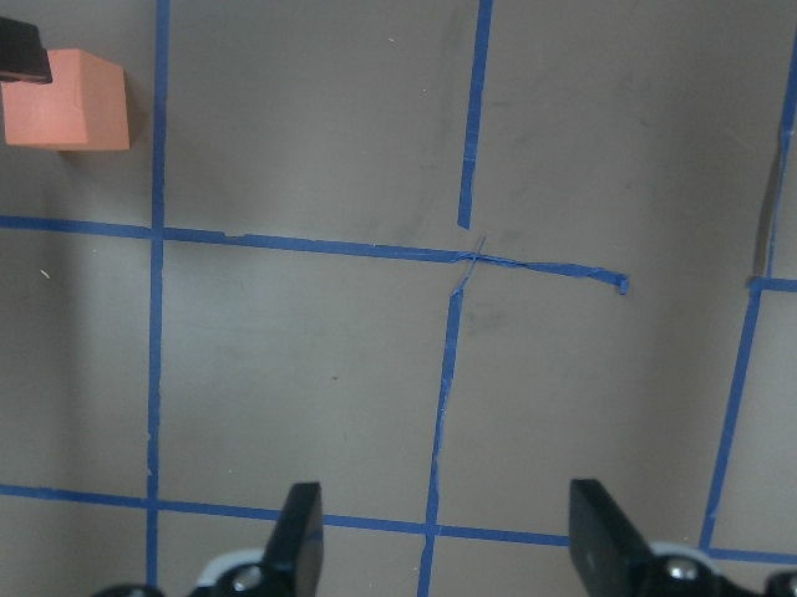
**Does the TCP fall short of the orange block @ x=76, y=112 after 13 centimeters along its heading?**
yep

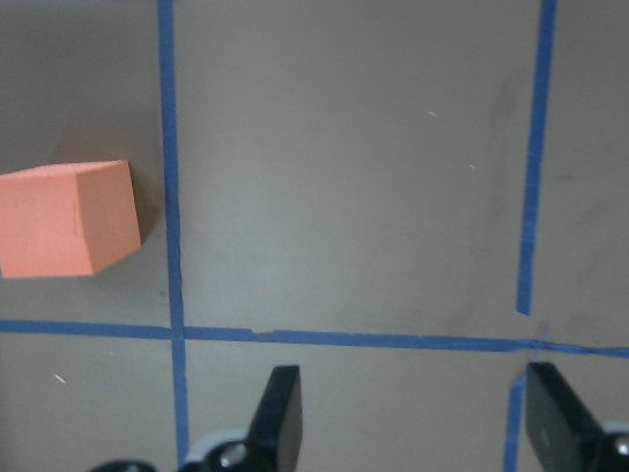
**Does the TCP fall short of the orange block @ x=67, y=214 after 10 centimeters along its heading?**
yep

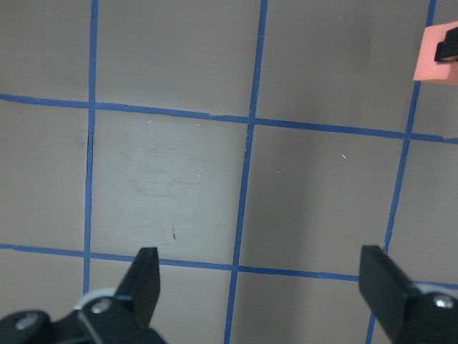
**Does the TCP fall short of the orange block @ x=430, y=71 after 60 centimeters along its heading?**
nope

